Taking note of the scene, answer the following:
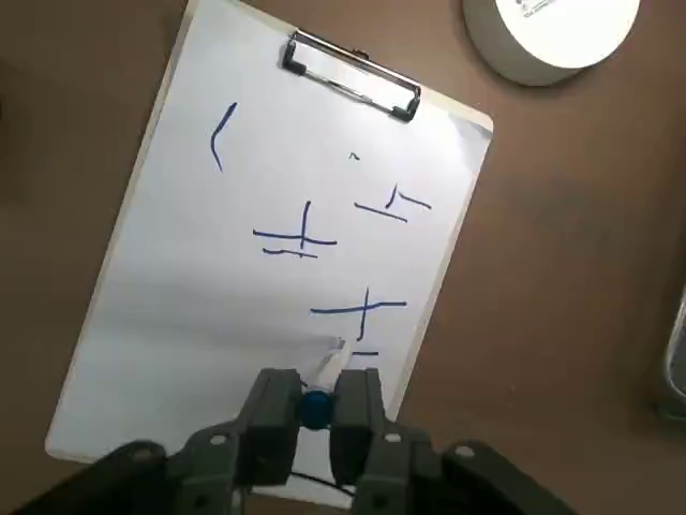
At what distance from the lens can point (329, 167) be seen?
0.280 m

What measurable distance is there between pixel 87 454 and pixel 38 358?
6.9 cm

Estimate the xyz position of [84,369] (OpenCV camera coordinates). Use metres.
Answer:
(-0.165, 0.068, 0.259)

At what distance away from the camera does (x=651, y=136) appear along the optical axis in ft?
1.108

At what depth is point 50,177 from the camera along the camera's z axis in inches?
9.72

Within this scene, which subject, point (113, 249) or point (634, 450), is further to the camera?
point (634, 450)

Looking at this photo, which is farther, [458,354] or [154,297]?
[458,354]

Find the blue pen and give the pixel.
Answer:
(323, 387)

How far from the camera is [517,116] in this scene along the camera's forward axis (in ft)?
1.016

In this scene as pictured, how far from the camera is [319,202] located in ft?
0.923

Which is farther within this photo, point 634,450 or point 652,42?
point 634,450

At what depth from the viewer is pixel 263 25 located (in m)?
0.263

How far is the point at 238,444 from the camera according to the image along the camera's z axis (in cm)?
10.0

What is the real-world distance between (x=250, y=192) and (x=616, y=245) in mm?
296

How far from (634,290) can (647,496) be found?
191 mm

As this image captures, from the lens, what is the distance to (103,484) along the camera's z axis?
0.270 feet

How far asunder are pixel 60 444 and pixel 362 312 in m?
0.211

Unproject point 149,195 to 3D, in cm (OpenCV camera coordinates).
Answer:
(-12.3, -4.1, 25.8)
